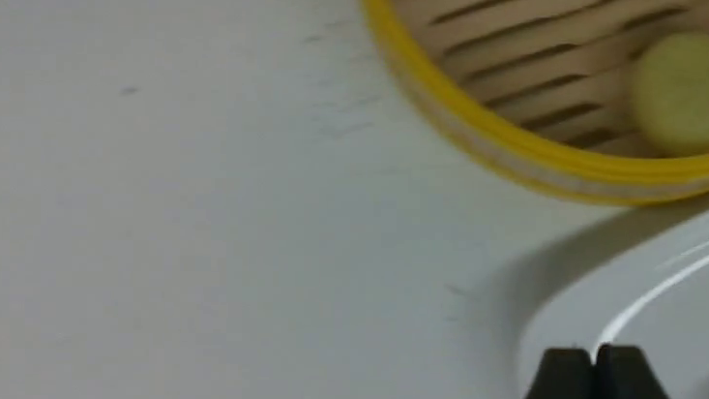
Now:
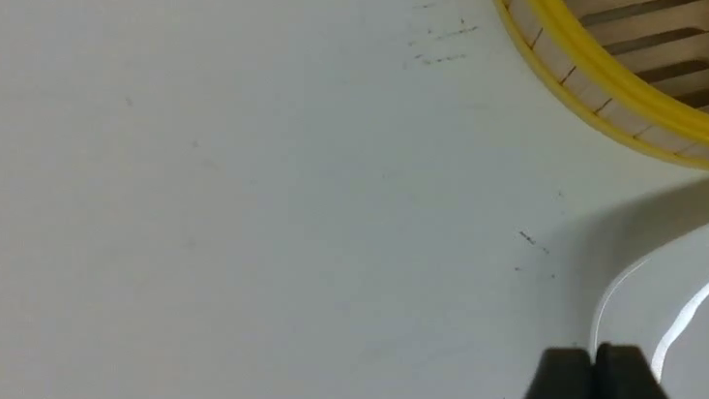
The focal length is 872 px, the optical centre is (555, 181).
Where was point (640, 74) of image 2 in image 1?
[528, 123]
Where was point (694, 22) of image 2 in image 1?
[575, 69]
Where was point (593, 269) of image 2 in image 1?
[515, 317]
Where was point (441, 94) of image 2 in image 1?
[348, 167]
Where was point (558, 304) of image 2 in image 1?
[487, 349]
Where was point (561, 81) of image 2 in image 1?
[458, 138]
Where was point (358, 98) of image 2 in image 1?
[267, 181]
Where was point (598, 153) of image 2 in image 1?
[507, 203]
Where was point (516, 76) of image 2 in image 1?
[418, 140]
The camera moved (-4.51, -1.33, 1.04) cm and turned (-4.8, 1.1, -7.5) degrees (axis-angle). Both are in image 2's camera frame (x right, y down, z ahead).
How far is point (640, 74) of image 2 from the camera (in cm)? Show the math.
In image 1: (528, 123)
Lens distortion: small
With the camera's turn undone = (528, 123) rotated by (4.8, -1.1, 7.5) degrees = (524, 45)
Parallax in x = 524 - 640 = -116 px
Pixels from centre = 524 - 555 = -31 px
Depth = (focal length × move right - pixels from centre × move ahead) / parallax = (872 × (-4.51) - (-31) × 1.04) / (-116) = (-3932.72 - (-32.24)) / (-116) = -3900.48 / (-116) = 33.6 cm
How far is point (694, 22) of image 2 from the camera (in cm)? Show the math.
In image 1: (575, 69)
Lens distortion: small
With the camera's turn undone = (575, 69) rotated by (4.8, -1.1, 7.5) degrees = (578, -3)
Parallax in x = 578 - 694 = -116 px
Pixels from centre = 578 - 555 = 23 px
Depth = (focal length × move right - pixels from centre × move ahead) / parallax = (872 × (-4.51) - 23 × 1.04) / (-116) = (-3932.72 - 23.92) / (-116) = -3956.64 / (-116) = 34.1 cm
